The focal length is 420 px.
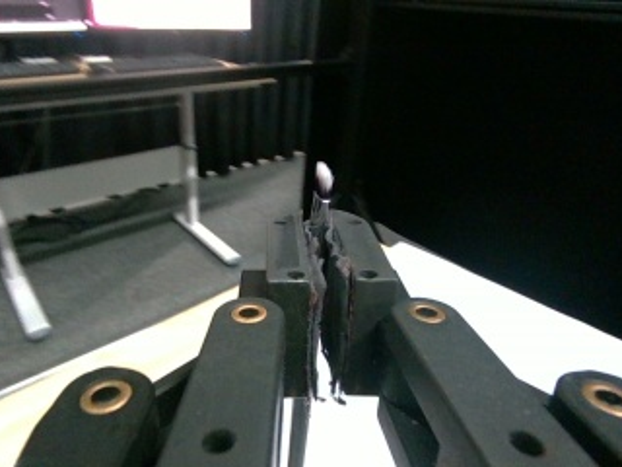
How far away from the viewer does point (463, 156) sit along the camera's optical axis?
1298mm

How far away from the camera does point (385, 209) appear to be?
1588 mm

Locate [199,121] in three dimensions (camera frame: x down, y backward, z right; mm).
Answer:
(-602, -2228, -603)

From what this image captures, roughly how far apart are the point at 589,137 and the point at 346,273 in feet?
3.874

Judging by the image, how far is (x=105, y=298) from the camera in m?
1.462

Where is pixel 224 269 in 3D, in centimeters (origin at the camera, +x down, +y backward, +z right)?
(14.5, -168.2, -35.1)

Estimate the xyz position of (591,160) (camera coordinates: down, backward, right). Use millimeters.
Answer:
(-173, -1054, 662)

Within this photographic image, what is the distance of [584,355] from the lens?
1.696 feet

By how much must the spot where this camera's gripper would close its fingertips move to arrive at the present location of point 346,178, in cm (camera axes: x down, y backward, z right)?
(-21.8, -151.4, 13.4)

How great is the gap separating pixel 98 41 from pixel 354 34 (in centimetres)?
105.4

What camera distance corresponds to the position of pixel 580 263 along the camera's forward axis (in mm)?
1132

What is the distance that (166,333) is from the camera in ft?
1.651

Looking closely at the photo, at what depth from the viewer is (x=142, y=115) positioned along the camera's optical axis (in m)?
1.929

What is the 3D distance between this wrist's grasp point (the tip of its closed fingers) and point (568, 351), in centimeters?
52.4

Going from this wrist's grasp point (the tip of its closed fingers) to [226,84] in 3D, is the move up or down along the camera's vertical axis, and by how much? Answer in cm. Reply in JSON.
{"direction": "up", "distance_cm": 42.5}

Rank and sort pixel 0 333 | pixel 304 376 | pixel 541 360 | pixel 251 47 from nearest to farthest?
pixel 304 376 < pixel 541 360 < pixel 0 333 < pixel 251 47

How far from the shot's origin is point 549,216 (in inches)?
45.52

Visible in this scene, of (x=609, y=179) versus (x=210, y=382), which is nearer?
(x=210, y=382)

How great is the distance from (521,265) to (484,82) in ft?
1.710

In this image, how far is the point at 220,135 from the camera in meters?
2.366

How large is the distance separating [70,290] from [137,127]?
2.782ft

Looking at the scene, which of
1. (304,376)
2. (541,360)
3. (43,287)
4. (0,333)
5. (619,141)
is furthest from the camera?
(43,287)

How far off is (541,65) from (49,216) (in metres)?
2.022

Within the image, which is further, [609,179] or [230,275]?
[230,275]

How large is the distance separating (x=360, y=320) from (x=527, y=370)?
48.4cm

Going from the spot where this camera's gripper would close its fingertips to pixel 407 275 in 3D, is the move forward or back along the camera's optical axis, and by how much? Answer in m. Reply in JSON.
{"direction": "forward", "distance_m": 0.518}

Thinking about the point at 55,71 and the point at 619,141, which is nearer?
the point at 619,141
